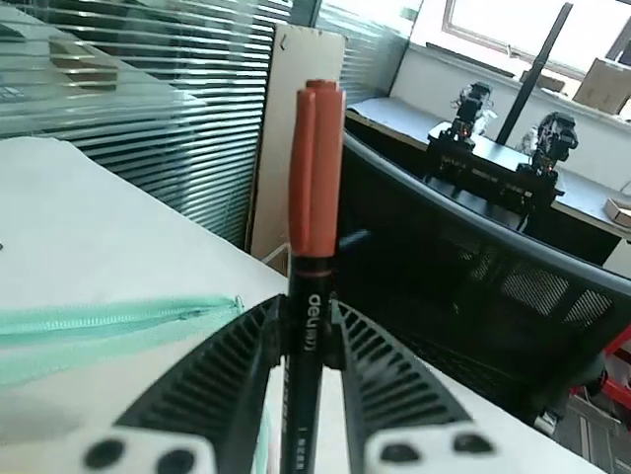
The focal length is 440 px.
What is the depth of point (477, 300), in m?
0.62
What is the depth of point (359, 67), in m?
1.63
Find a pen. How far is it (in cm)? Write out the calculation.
Location: (316, 152)
Edges: (288, 276), (331, 278)
Size in the image = √((331 - 288)² + (278 - 276)²) = 43 px
Actual size ≈ 1.2 cm
Depth = focal length · actual size / size in the image = 440 · 1.2 / 43 = 12.3 cm
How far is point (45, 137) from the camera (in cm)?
73.3
